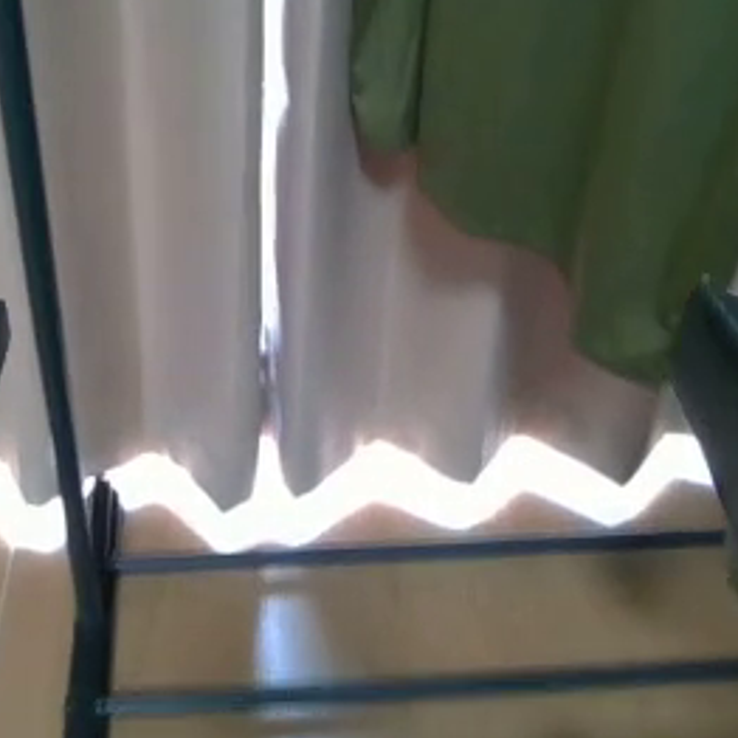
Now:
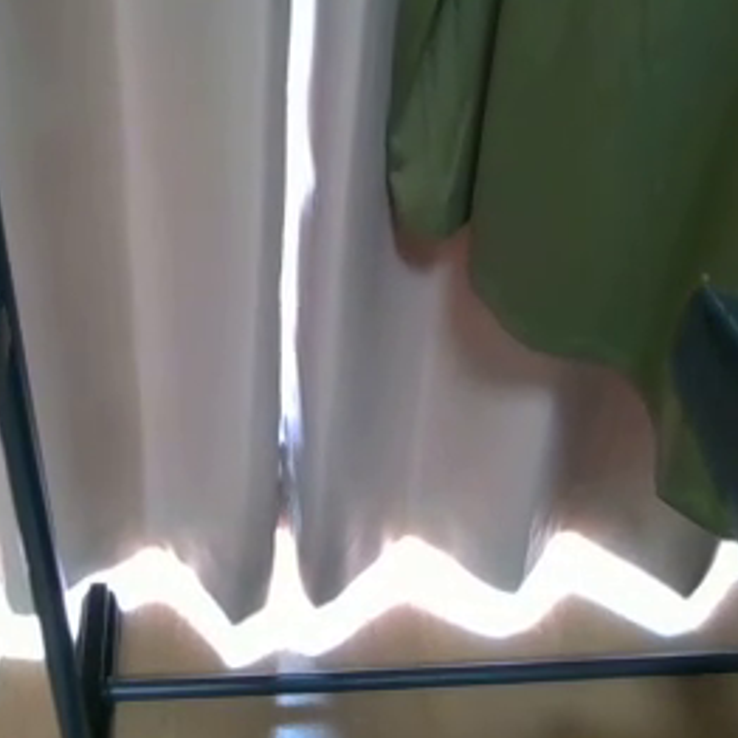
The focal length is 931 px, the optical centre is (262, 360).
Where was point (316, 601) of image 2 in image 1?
[296, 491]
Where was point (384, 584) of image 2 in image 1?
[357, 482]
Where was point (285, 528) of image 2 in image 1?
[268, 432]
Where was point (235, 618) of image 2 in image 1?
[224, 507]
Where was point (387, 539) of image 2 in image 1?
[359, 441]
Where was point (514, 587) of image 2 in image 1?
[471, 478]
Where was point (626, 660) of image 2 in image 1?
[571, 539]
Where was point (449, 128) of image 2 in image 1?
[400, 53]
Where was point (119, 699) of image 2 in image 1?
[123, 573]
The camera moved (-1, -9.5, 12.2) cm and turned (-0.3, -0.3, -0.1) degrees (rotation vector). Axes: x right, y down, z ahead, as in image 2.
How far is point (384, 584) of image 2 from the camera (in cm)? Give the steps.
Same point in image 1: (357, 482)
Lens distortion: small
Corrected for the turn = (357, 482) rotated by (0.3, 0.3, 0.1) degrees = (362, 477)
Shift in y = 477 - 584 = -107 px
Pixels from centre = 477 - 360 = 117 px
Depth = (focal length × move down - pixels from centre × move ahead) / shift = (931 × (-9.5) - 117 × 12.2) / (-107) = (-8844.5 - 1427.4) / (-107) = -10271.9 / (-107) = 96.0 cm
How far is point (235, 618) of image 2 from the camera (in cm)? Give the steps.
Same point in image 1: (224, 507)
Lens distortion: small
Corrected for the turn = (224, 507) rotated by (0.3, 0.3, 0.1) degrees = (229, 502)
Shift in y = 502 - 618 = -116 px
Pixels from centre = 502 - 360 = 142 px
Depth = (focal length × move down - pixels from centre × move ahead) / shift = (931 × (-9.5) - 142 × 12.2) / (-116) = (-8844.5 - 1732.4) / (-116) = -10576.9 / (-116) = 91.2 cm
